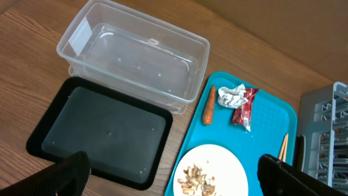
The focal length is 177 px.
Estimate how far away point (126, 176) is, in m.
0.40
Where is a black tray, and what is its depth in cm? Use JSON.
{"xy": [103, 133], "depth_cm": 41.9}
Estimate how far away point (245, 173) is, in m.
0.44
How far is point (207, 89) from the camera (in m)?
0.52
